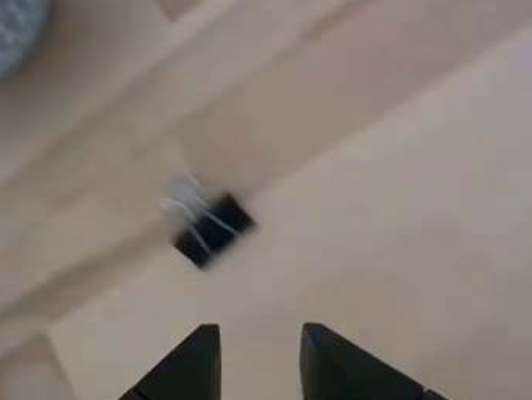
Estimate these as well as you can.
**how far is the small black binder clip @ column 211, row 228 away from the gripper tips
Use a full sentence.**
The distance separating the small black binder clip @ column 211, row 228 from the fingertips is 4.6in.

